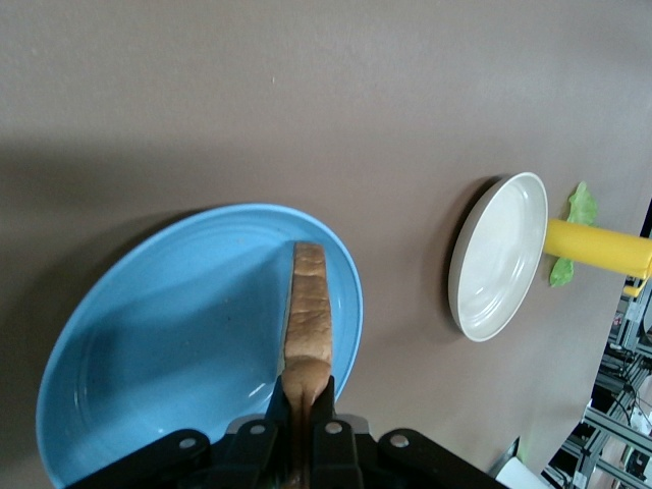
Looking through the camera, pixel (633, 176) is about 0.834 meters away.
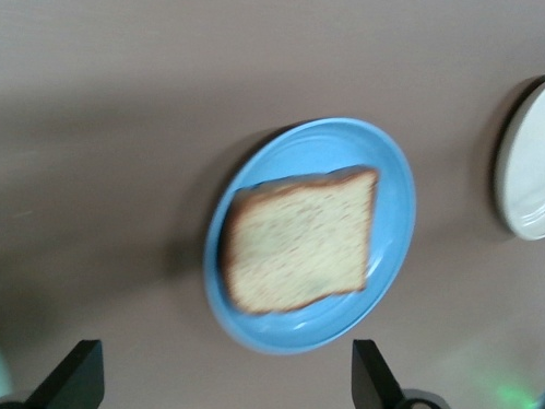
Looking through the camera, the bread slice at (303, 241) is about 0.336 meters away.
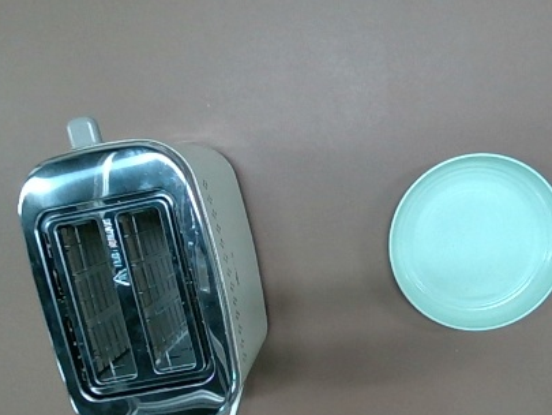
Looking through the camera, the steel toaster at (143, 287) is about 0.455 meters away.
